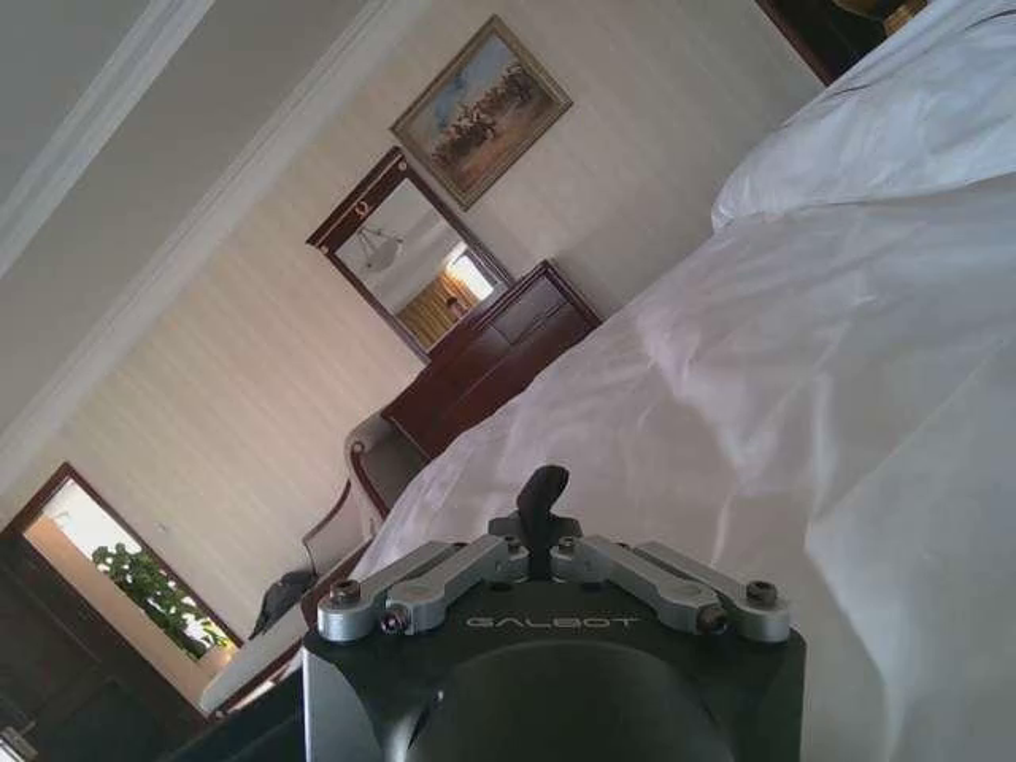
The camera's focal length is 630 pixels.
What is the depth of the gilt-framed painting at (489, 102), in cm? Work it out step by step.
Real size: about 79.3 cm
Endpoints: (426, 166), (534, 58)
Size in the image = sqrt((534 - 426)^2 + (166 - 58)^2) = 153 px
Depth = focal length * real size / size in the image = 630 * 79.3 / 153 = 326.5 cm
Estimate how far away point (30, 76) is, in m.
2.257
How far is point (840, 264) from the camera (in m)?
0.522
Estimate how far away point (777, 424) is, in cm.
39.0
